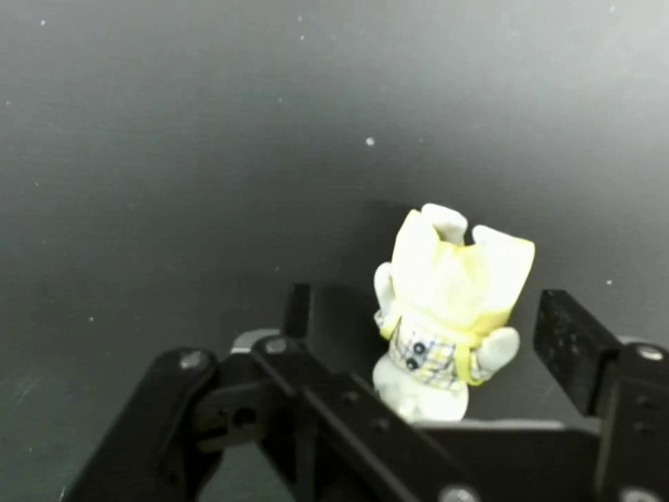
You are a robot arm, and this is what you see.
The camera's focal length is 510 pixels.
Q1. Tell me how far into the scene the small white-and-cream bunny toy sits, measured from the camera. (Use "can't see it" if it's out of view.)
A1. 15.0cm

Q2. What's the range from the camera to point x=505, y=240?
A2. 14.7cm

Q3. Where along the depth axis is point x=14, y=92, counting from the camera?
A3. 15.1cm

